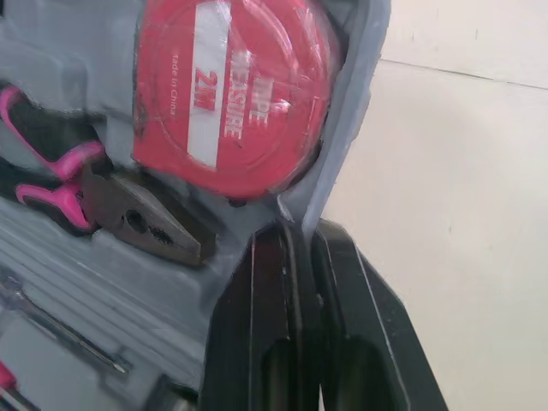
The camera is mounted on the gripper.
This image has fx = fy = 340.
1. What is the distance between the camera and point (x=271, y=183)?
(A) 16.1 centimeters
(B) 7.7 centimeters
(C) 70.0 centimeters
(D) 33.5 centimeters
B
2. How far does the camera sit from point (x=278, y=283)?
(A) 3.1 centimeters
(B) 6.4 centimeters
B
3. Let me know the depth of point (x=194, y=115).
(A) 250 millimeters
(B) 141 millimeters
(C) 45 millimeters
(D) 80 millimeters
D
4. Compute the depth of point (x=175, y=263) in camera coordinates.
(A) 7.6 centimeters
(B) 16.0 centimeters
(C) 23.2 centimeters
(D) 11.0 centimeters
D
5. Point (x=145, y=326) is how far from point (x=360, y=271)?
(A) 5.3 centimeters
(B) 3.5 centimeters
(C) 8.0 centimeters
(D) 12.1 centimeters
C
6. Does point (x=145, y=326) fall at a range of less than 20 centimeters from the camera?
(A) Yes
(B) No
A
